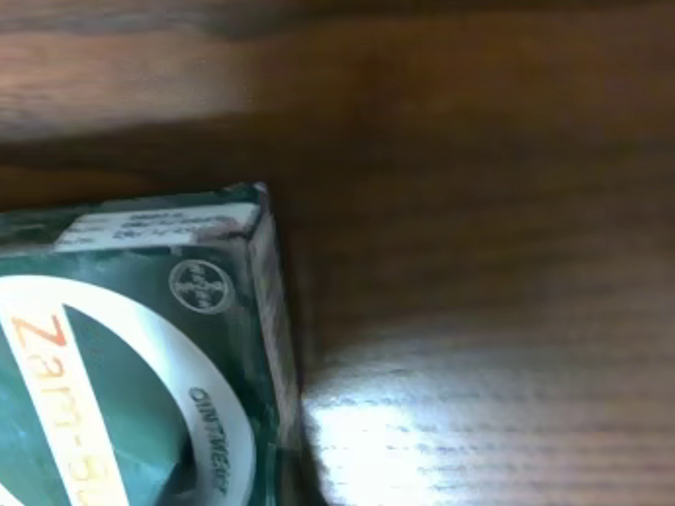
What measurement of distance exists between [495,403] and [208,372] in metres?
0.048

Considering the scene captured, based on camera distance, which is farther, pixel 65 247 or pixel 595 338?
pixel 595 338

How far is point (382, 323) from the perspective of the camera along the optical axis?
0.332ft

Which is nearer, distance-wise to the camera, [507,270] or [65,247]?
[65,247]

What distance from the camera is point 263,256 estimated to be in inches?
3.33

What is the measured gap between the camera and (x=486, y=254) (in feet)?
0.319

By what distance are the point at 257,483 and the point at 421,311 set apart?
0.036 metres

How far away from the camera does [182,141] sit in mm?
93

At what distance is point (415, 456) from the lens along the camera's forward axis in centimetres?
10.9

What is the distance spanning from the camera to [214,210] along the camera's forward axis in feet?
0.286

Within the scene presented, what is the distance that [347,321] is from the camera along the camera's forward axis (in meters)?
0.101

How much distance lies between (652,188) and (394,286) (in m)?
0.036

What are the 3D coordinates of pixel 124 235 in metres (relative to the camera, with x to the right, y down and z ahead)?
(-0.028, -0.002, 0.080)

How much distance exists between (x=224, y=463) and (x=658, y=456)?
2.68 inches

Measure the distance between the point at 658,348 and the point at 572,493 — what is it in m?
0.028

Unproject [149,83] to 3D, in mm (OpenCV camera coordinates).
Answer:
(-27, -25, 90)

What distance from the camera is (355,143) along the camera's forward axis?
0.304 ft

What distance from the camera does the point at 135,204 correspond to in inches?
3.64

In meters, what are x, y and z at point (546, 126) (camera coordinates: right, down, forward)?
(0.027, -0.017, 0.091)
